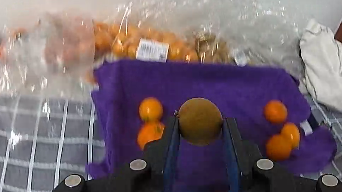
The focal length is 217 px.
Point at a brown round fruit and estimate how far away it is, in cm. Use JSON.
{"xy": [200, 121], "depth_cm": 11.3}
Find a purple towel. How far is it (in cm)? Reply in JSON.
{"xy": [203, 81], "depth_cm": 38.0}
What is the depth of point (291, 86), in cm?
40.2
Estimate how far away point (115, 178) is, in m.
0.067
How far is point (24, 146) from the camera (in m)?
0.205
